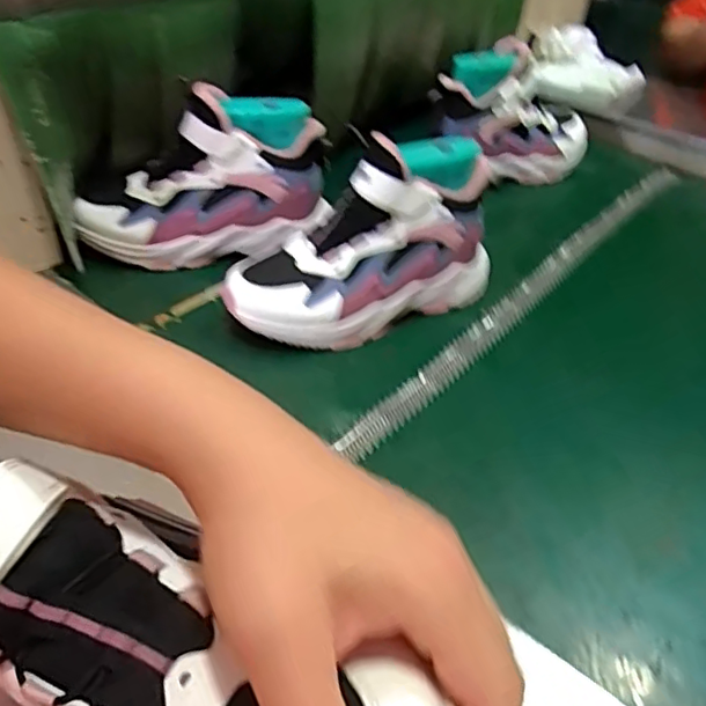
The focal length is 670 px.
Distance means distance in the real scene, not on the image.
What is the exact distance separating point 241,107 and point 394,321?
0.249m

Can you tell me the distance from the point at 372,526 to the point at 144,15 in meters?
0.531

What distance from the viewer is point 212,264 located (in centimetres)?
69.5

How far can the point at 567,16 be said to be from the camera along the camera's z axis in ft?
3.919

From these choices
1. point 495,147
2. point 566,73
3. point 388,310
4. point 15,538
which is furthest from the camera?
point 566,73

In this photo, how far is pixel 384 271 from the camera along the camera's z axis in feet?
1.958

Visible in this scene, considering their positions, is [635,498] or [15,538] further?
[635,498]

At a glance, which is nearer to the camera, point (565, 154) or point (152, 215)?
point (152, 215)

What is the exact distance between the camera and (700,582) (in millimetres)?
441

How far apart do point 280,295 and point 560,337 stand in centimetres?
60.2

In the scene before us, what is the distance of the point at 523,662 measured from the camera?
35.9 centimetres

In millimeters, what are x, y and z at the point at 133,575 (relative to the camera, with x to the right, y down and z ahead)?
(-74, 76, 227)

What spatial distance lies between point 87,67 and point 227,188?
16.3 centimetres

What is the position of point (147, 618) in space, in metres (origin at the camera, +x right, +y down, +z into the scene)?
(-0.066, 0.086, 0.216)

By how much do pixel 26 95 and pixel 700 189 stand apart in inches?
33.89

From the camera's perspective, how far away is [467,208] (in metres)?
0.622

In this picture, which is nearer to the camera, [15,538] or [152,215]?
[15,538]

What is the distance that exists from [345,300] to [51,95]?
29.1 cm

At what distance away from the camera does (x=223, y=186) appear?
0.658 metres

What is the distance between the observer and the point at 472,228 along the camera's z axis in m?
0.638

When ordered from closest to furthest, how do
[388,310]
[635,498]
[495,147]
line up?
[635,498] → [388,310] → [495,147]

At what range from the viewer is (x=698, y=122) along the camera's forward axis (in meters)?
1.170

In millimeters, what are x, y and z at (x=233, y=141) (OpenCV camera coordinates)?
(-114, -201, 637)
